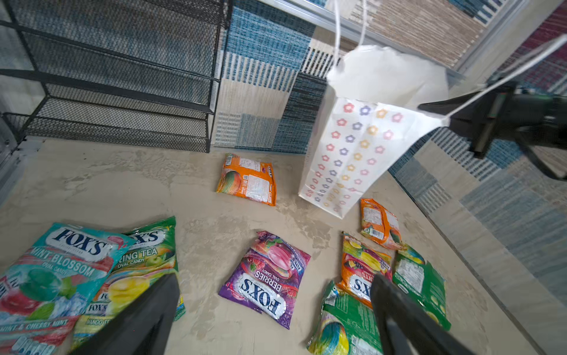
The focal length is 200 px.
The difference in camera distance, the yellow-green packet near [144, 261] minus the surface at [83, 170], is -9.8 cm.
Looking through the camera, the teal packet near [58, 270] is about 27.4 cm away.
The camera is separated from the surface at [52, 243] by 29.1 cm.
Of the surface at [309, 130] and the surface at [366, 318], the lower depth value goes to the surface at [366, 318].
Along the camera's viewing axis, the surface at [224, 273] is 37.7 cm out.
